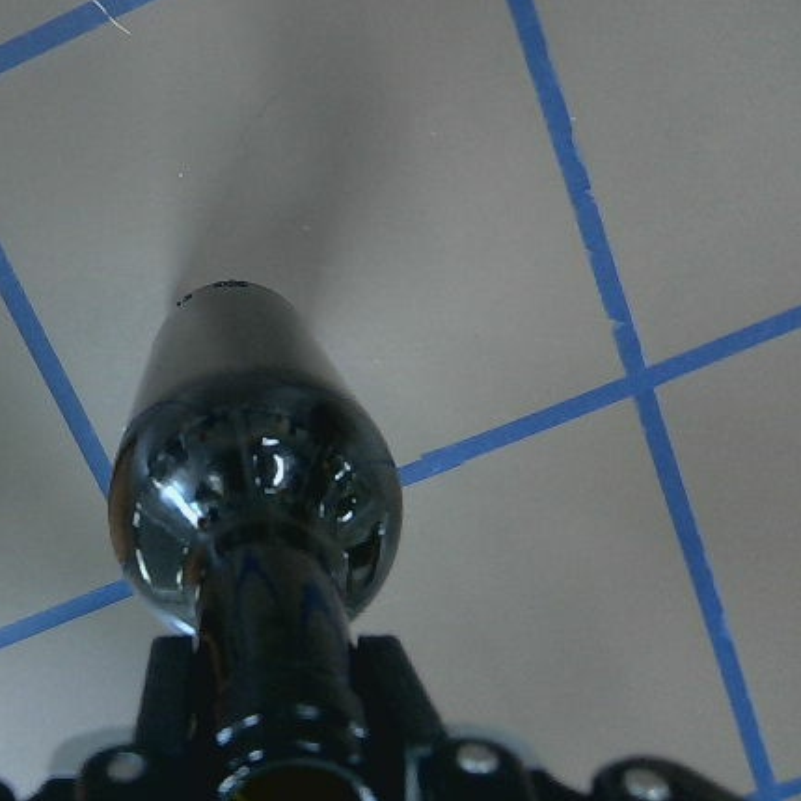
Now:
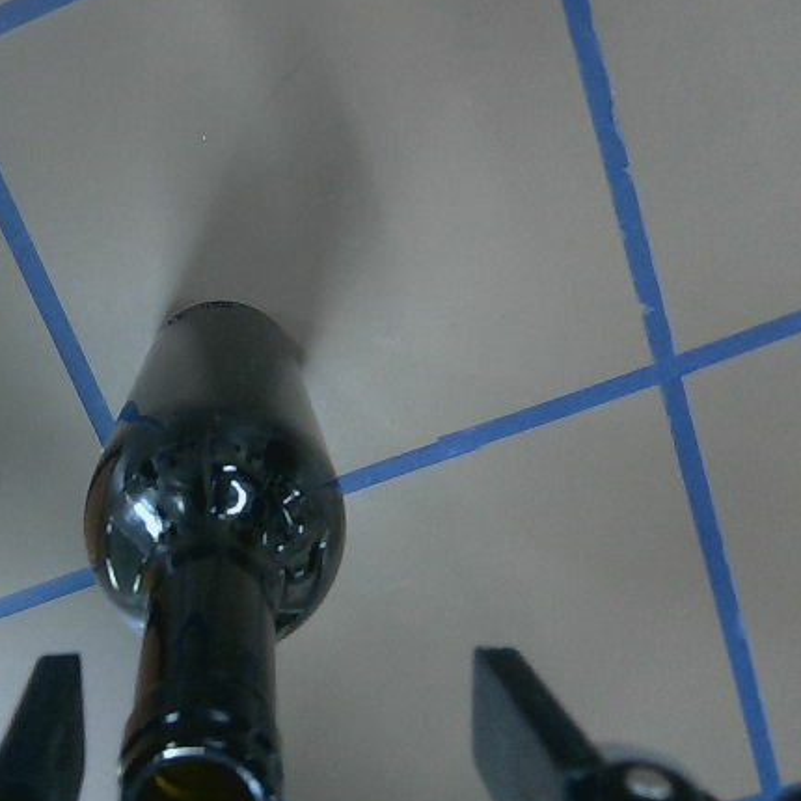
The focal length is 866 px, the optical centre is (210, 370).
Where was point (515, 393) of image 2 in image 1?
[493, 410]
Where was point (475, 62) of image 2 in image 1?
[440, 93]
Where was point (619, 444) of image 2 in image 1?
[596, 455]
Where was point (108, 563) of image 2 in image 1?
moved
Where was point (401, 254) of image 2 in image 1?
[376, 279]
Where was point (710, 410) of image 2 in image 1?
[683, 419]
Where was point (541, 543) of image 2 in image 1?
[525, 554]
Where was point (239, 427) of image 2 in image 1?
moved
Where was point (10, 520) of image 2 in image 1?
[6, 552]
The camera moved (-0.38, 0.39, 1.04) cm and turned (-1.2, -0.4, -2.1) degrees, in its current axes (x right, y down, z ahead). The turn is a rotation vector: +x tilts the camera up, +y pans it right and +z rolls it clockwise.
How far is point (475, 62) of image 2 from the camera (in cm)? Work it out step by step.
In image 1: (440, 93)
Lens distortion: small
With the camera's turn undone = (440, 93) rotated by (1.2, 0.4, 2.1) degrees = (459, 81)
Disparity in y = 81 - 62 = 19 px
Pixels from centre = 81 - 370 = -289 px
Depth = (focal length * move down - pixels from centre * move ahead) / disparity = (866 * 0.39 - (-289) * 1.04) / 19 = (337.74 - (-300.56)) / 19 = 638.3 / 19 = 33.6 cm
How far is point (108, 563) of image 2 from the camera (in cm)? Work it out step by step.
In image 1: it moved, so can't triangulate
Estimated depth: about 23.4 cm
